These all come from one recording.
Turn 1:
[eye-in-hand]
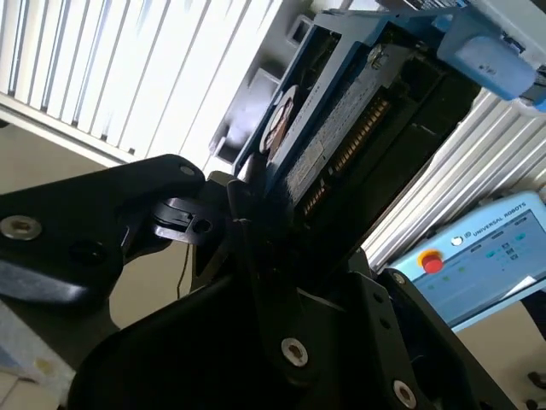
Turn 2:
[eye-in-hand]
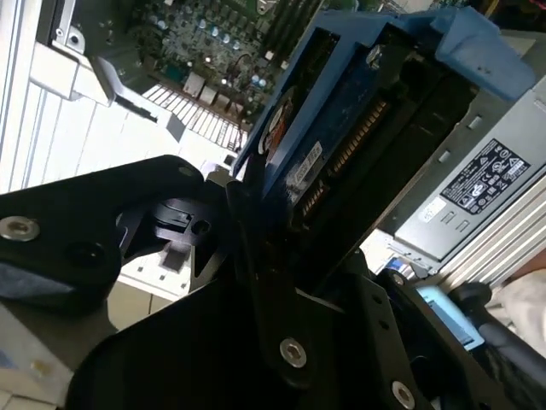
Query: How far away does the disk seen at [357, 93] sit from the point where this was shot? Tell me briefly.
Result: Approximately 9.3 centimetres.
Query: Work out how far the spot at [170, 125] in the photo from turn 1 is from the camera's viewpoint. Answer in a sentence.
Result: The camera is 45.7 centimetres from the spot at [170, 125] in the photo from turn 1.
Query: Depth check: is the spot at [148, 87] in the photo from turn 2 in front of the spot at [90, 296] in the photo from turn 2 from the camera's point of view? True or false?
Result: False.
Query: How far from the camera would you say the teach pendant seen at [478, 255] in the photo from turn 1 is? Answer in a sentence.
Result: I'd say 53.2 centimetres.
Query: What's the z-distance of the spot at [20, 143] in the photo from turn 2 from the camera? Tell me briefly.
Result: 45.9 centimetres from the camera.
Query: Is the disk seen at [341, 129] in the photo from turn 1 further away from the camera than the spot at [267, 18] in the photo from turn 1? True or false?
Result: False.
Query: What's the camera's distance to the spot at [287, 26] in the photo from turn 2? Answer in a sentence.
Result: It's roughly 36.6 centimetres from the lens.
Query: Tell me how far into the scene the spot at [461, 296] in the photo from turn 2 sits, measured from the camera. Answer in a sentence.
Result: It's 60.9 centimetres away.
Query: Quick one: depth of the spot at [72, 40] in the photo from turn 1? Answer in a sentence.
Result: It's about 40.1 centimetres away.
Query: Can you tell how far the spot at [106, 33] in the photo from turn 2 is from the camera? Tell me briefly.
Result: Around 30.5 centimetres.
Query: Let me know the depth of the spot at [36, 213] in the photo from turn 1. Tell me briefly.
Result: 6.7 centimetres from the camera.
